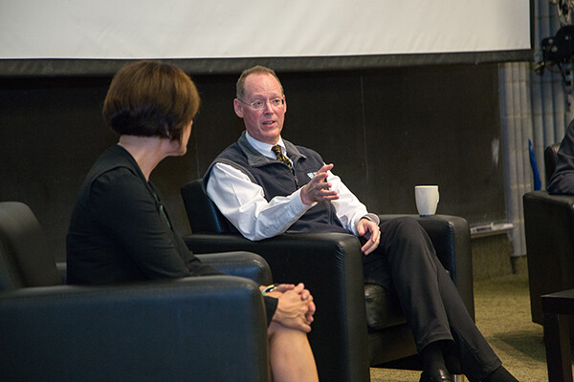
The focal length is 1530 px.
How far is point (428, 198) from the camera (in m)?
5.639
